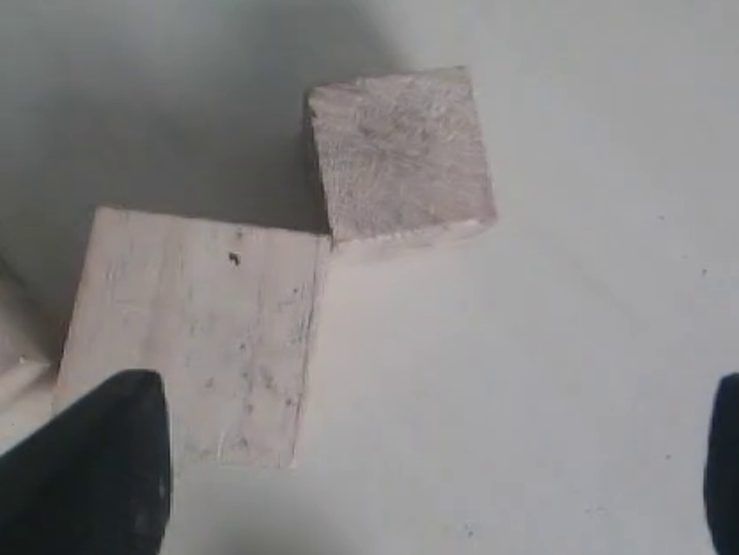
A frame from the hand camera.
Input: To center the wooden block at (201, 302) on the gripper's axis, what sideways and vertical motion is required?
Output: left 56 mm, down 28 mm
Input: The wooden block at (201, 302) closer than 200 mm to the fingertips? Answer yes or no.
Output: yes
